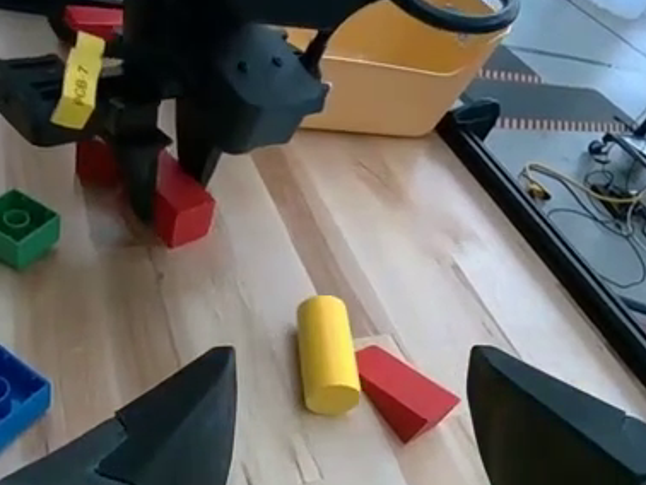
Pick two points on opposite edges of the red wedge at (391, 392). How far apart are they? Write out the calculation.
Real size ≈ 3.3 cm
Opposite edges: (378, 411), (411, 366)
Apparent size = √((411 − 378)² + (411 − 366)²) = 56 px
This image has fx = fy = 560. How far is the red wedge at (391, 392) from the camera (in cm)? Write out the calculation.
Distance = focal length × real size / apparent size = 560 × 3.3 / 56 = 33.0 cm
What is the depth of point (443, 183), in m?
0.510
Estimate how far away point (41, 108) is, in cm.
23.2
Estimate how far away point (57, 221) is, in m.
0.302
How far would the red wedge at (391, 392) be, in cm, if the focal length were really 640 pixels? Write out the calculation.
Distance = focal length × real size / apparent size = 640 × 3.3 / 56 = 37.7 cm
